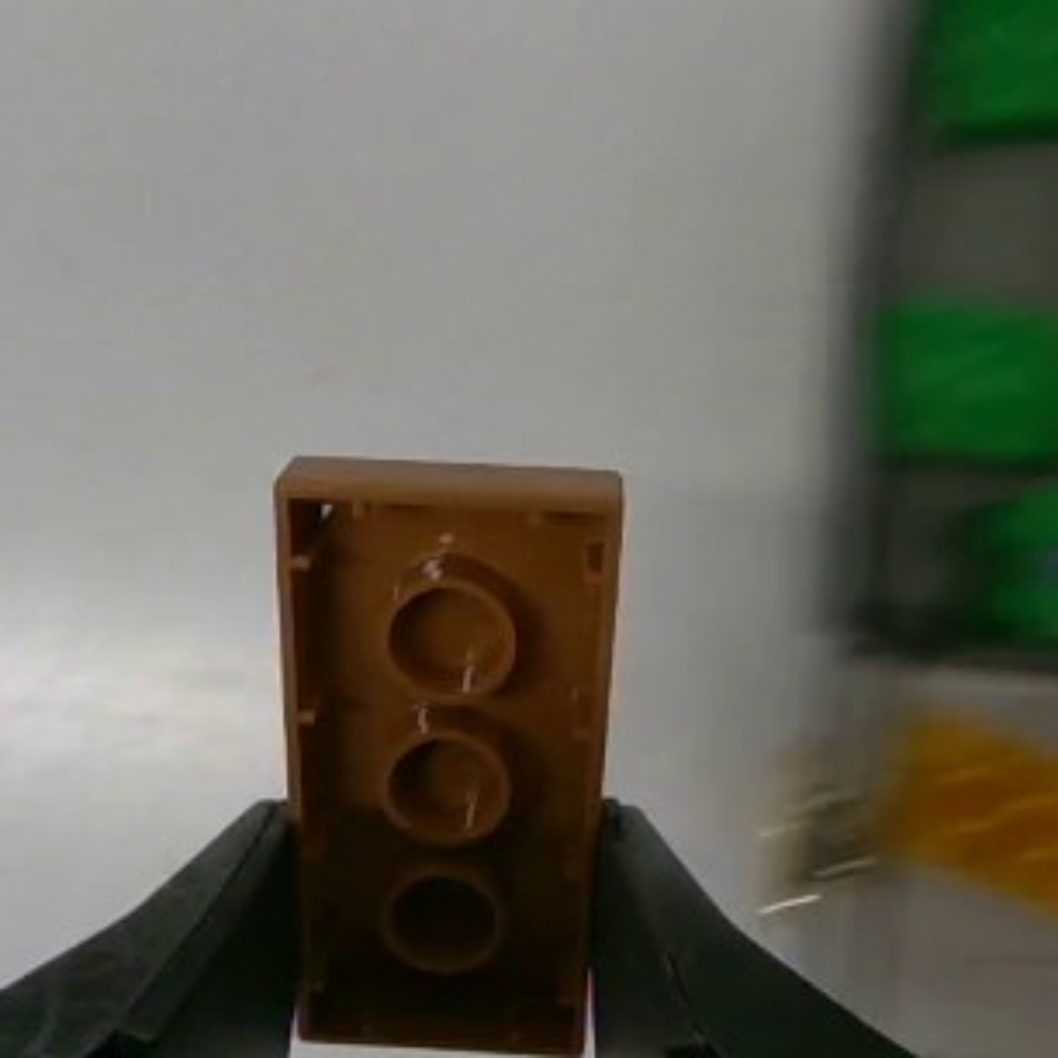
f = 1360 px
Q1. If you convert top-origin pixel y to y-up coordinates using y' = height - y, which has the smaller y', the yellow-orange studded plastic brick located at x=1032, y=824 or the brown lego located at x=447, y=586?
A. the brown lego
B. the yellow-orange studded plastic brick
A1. B

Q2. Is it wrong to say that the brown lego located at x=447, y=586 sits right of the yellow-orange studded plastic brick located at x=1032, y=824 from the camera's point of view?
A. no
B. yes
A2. B

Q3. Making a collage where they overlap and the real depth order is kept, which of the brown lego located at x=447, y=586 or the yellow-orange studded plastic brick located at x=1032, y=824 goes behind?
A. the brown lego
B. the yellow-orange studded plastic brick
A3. B

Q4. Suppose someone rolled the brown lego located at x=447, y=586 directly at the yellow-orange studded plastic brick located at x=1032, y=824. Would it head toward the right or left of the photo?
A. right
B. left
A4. A

